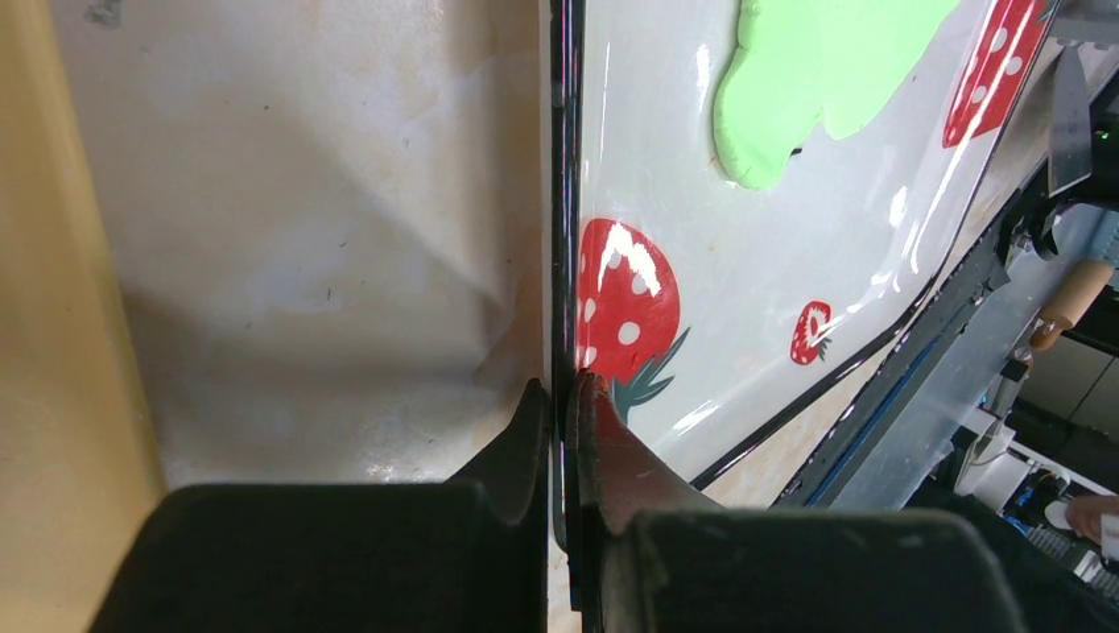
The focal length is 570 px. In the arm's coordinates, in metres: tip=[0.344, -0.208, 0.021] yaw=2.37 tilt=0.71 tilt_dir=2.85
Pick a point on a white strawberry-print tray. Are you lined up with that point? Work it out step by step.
White strawberry-print tray: pixel (747, 286)
Spot straight below the gripper: (549, 373)
Gap right in the image ≈ 0.087 m
Gap up in the image ≈ -0.003 m
Image right, in the arm's axes = (cos(yaw), sin(yaw)) = (cos(2.37), sin(2.37)) = (-0.717, 0.697)
Image up, in the arm's axes = (-sin(yaw), cos(yaw)) = (-0.697, -0.717)
Move = gap right · image right + gap up · image up = 0.087 · (-0.717, 0.697) + (-0.003) · (-0.697, -0.717) = (-0.060, 0.063) m
New position = tip + move = (0.344, -0.208) + (-0.060, 0.063) = (0.284, -0.145) m
Length of the move = √((-0.060)² + 0.063²) = 0.087 m
Lined up (within 0.02 m)? 0.087 ≥ 0.02, so no
